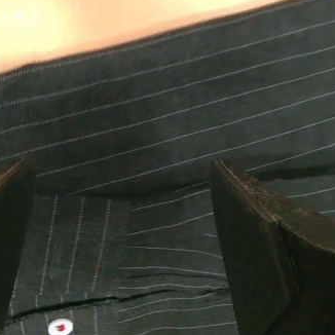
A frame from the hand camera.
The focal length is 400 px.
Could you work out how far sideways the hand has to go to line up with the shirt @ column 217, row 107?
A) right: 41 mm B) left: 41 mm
A
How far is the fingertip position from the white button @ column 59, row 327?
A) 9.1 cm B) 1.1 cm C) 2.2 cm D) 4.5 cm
A
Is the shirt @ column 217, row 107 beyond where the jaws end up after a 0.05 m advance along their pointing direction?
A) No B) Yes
A
